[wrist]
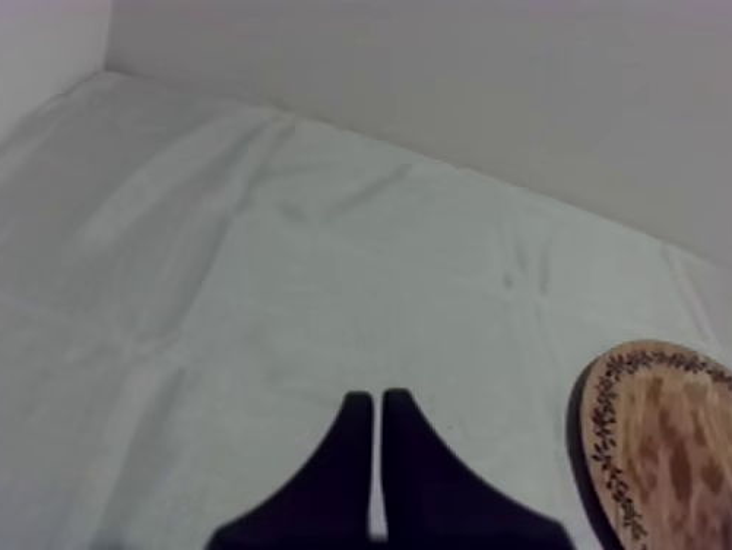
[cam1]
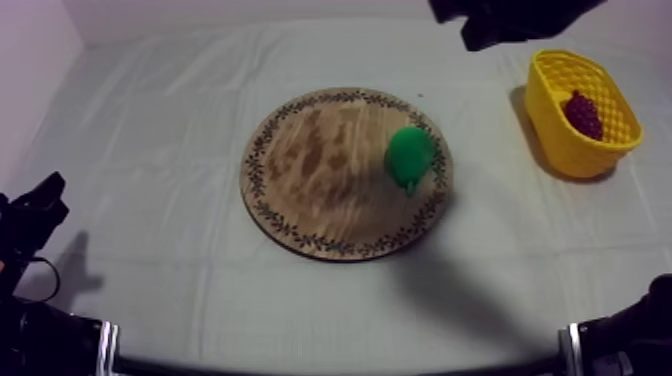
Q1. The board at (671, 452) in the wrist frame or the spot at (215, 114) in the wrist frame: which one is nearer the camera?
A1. board at (671, 452) in the wrist frame

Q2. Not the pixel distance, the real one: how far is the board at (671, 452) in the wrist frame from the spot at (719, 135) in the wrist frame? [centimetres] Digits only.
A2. 44.8

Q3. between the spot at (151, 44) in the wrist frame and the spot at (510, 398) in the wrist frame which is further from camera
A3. spot at (151, 44) in the wrist frame

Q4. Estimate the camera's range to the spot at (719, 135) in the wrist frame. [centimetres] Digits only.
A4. 60.2

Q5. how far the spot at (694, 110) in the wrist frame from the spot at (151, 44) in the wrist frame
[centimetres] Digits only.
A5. 68.4

